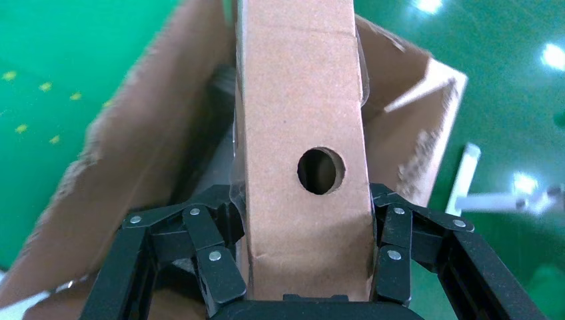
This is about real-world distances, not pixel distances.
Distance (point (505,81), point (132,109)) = 0.72 m
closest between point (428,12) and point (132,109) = point (132,109)
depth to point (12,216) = 0.47 m
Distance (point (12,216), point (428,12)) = 0.85 m
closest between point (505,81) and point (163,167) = point (163,167)
